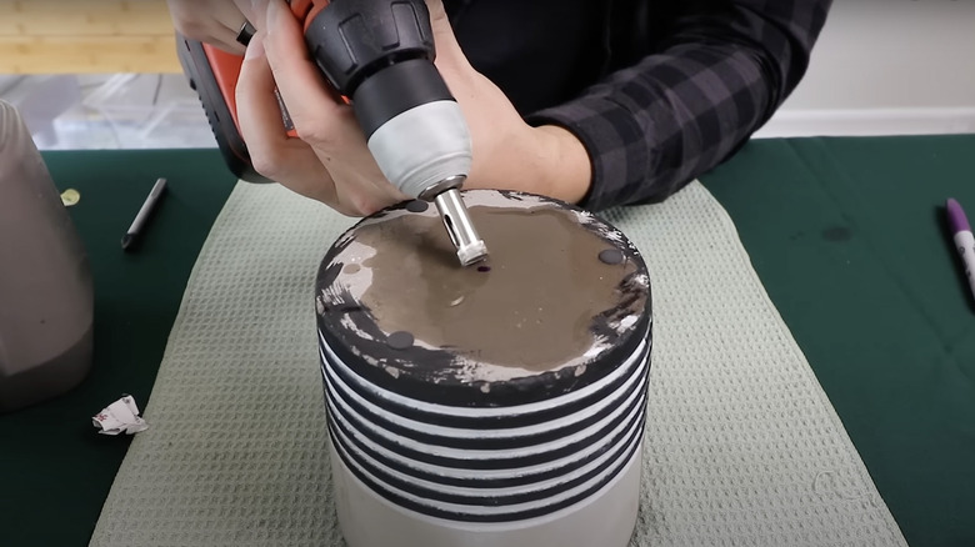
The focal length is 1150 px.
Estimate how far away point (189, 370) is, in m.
0.785
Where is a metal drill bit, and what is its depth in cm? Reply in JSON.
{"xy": [460, 227], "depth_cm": 60.8}
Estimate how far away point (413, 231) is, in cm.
64.6
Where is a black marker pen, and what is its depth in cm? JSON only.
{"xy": [144, 214], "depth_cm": 93.0}
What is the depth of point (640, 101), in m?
0.875
